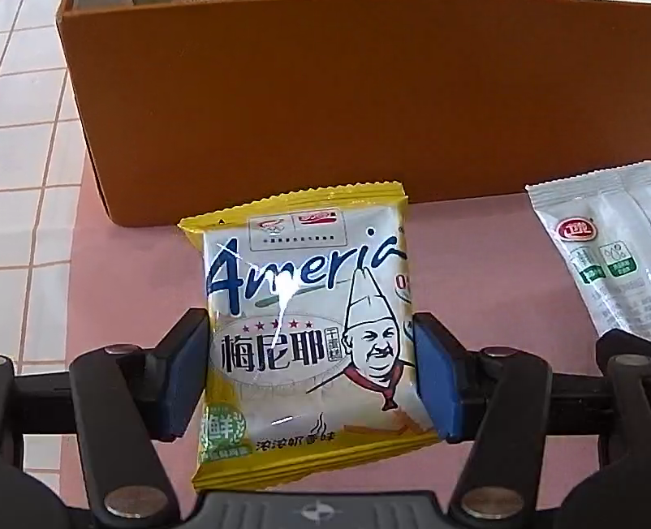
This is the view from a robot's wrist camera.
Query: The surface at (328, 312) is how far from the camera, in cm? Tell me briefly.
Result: The surface at (328, 312) sits 14.0 centimetres from the camera.
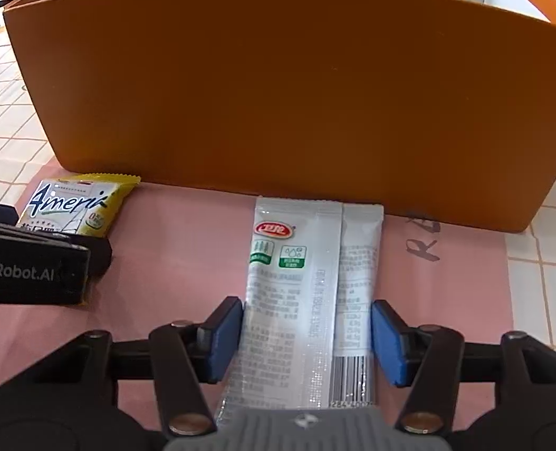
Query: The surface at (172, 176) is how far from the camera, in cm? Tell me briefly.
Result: The surface at (172, 176) sits 20.7 centimetres from the camera.
